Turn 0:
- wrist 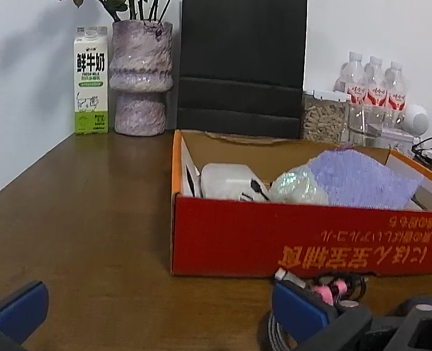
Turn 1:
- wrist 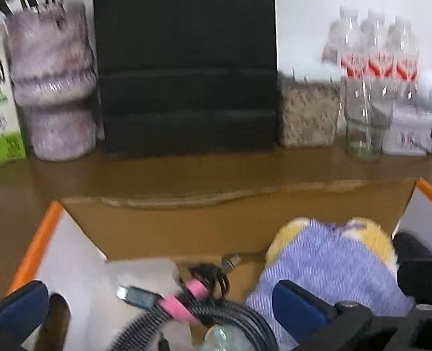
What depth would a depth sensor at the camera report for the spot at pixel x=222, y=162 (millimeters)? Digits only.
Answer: 507
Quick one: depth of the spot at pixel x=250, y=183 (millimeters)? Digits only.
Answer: 452
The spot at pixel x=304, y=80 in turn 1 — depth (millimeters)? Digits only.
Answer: 497
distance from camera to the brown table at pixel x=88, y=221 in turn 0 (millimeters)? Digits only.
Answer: 359
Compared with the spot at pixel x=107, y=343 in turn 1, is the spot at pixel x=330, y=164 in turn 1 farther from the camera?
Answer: Yes
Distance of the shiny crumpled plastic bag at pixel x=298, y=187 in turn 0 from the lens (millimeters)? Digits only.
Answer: 329
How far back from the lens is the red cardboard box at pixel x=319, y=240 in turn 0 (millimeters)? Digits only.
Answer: 275
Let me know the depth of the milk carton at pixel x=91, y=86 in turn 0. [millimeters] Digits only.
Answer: 697
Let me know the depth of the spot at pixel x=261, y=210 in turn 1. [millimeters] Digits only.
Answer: 293
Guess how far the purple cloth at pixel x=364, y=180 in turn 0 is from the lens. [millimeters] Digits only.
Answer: 363
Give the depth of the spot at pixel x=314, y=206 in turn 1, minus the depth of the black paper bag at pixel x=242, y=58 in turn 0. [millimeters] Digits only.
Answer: -391
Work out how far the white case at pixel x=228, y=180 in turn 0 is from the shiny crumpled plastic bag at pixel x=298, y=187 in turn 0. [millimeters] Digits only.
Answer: 83
